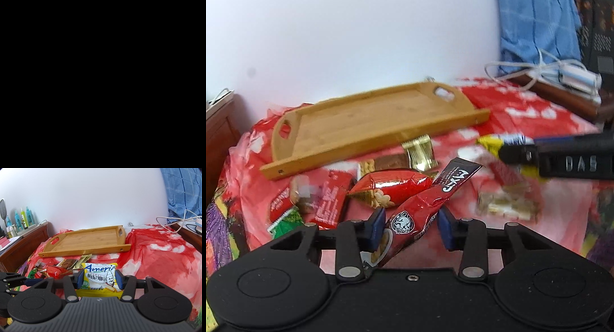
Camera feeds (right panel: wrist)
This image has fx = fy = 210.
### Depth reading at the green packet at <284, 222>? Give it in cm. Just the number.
19.8

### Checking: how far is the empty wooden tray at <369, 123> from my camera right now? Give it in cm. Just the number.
40.2

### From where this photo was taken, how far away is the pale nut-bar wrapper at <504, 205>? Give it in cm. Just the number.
22.1

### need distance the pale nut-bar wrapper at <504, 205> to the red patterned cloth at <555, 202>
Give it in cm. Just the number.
7.3

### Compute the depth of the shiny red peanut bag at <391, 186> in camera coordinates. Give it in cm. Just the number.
22.0

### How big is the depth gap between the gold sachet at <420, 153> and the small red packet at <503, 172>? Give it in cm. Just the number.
4.7

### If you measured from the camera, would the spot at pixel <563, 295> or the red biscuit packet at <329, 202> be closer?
spot at pixel <563, 295>

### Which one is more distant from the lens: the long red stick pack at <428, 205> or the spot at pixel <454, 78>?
spot at pixel <454, 78>

